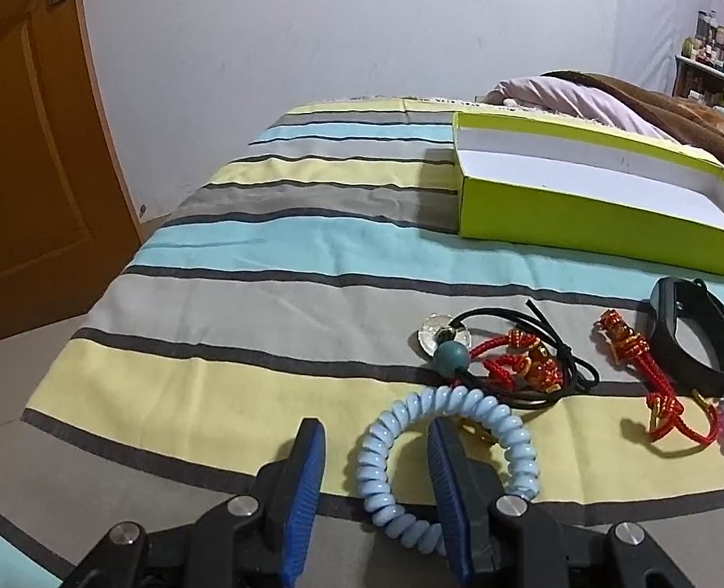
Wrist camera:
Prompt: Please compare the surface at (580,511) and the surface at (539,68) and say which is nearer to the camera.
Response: surface at (580,511)

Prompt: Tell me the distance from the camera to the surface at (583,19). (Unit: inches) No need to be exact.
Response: 48

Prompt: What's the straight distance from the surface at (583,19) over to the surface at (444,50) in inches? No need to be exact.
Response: 29

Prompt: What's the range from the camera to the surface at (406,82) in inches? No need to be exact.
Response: 49

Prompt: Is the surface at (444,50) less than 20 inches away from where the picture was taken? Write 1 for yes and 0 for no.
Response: 0

